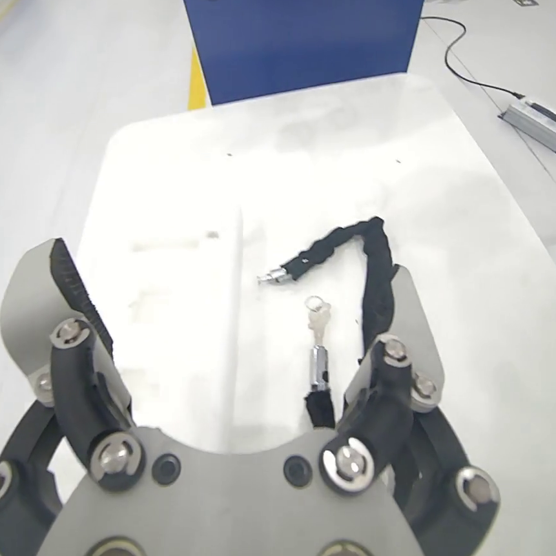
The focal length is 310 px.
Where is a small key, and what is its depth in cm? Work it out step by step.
Position in the image: (318, 313)
Edge pixels: (316, 296), (323, 344)
Apparent span = √((323 - 316)² + (344 - 296)²) = 49 px
Actual span ≈ 5.3 cm
Distance = focal length × actual span / apparent span = 310 × 5.3 / 49 = 33.5 cm
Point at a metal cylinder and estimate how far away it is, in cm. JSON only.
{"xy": [318, 365], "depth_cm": 30.8}
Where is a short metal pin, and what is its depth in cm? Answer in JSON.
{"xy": [270, 276], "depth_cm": 37.9}
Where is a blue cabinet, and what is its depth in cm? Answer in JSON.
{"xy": [304, 10], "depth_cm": 50.9}
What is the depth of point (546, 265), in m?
0.324
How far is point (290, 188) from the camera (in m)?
0.449
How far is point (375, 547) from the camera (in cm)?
4.9
